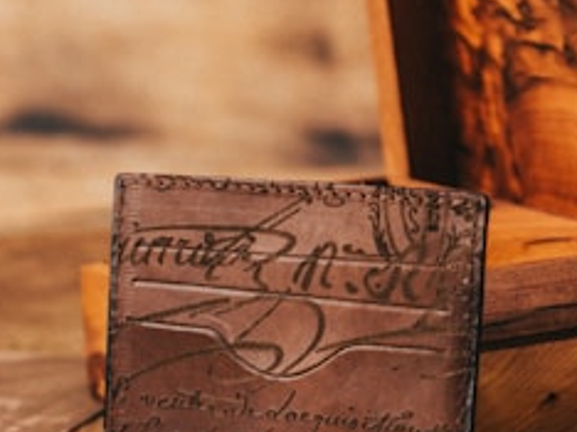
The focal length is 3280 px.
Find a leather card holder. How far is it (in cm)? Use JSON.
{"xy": [292, 349], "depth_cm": 87.3}
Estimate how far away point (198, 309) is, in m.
0.888
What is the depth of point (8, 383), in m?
1.045
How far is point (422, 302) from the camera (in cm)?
85.4
